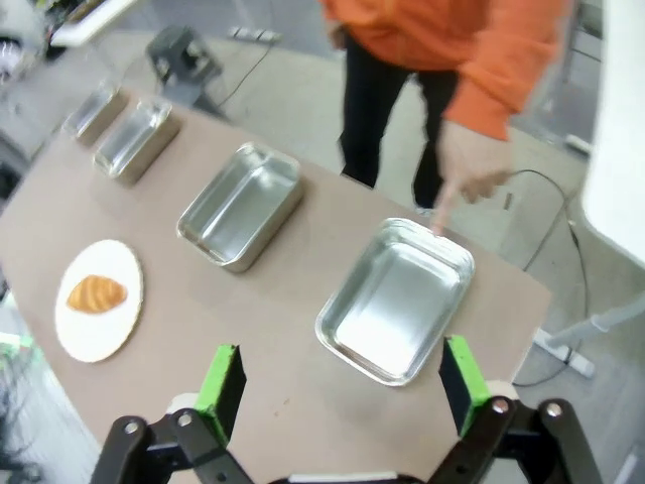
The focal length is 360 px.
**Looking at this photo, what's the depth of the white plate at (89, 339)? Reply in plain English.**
The white plate at (89, 339) sits 519 millimetres from the camera.

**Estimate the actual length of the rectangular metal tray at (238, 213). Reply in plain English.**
The maximum extent of the rectangular metal tray at (238, 213) is roughly 192 millimetres.

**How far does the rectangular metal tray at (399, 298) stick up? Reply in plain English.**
The rectangular metal tray at (399, 298) rises 48 millimetres from the table.

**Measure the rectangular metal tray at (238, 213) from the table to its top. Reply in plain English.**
The rectangular metal tray at (238, 213) stands 54 millimetres high.

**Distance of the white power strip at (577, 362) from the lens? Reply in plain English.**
In camera coordinates, the white power strip at (577, 362) has a depth of 1051 millimetres.

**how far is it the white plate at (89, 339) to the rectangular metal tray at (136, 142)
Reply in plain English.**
The straight-line distance between the white plate at (89, 339) and the rectangular metal tray at (136, 142) is 428 millimetres.

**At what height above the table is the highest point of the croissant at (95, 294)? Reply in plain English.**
The top of the croissant at (95, 294) is 49 millimetres above the table.

